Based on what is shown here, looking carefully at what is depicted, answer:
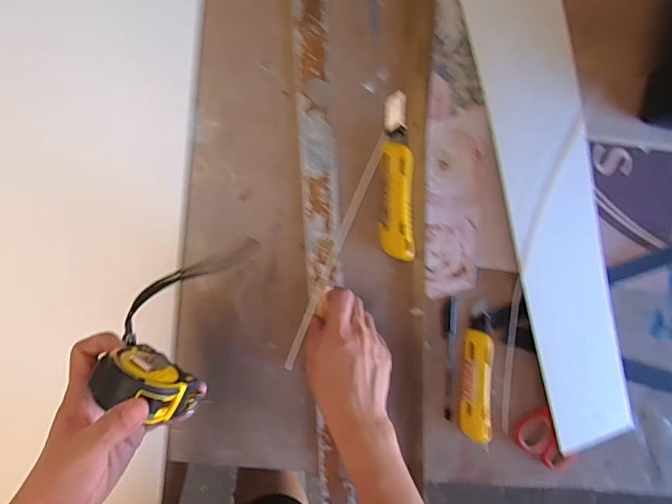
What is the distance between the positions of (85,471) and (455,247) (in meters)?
0.405

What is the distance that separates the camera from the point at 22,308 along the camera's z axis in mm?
857

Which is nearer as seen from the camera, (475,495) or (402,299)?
(402,299)

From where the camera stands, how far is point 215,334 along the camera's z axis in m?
0.506

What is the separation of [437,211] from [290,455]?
0.327 m

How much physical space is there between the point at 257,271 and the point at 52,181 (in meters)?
0.573

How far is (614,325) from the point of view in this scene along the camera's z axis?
1.704 feet

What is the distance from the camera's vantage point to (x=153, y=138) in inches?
33.18

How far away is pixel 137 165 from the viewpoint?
86.3 centimetres

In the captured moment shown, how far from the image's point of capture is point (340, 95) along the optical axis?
0.493m

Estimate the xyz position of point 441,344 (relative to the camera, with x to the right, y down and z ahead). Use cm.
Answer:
(12.3, 10.8, 51.6)

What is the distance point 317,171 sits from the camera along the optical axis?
491 mm

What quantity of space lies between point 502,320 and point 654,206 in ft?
0.766

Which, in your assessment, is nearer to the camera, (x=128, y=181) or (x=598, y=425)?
(x=598, y=425)

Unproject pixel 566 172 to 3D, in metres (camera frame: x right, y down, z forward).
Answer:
(0.260, -0.090, 0.497)

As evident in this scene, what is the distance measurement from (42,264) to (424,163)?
78.0 cm

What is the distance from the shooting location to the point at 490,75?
0.478 meters

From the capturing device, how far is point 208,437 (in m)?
0.505

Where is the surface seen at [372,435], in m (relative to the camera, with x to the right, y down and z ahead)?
(0.032, 0.164, 0.393)

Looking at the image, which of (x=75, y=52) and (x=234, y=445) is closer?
(x=234, y=445)

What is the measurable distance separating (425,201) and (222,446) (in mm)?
364

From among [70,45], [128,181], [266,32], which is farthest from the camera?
[128,181]

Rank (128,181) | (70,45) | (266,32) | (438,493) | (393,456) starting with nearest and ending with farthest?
(393,456) → (266,32) → (70,45) → (128,181) → (438,493)
